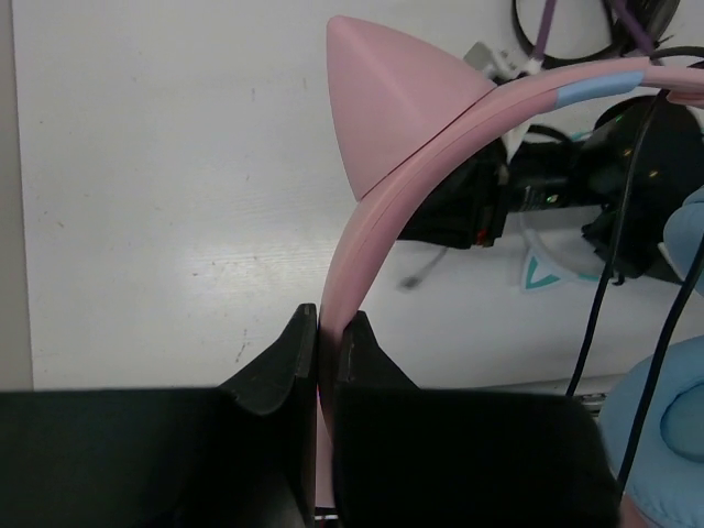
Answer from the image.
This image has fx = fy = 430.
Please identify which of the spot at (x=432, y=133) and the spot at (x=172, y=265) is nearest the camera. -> the spot at (x=432, y=133)
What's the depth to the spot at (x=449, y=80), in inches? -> 4 inches
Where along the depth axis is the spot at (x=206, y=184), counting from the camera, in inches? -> 21 inches
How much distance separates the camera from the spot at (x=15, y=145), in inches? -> 21 inches
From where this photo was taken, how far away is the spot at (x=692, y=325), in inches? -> 19 inches
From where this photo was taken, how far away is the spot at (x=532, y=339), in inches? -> 19 inches
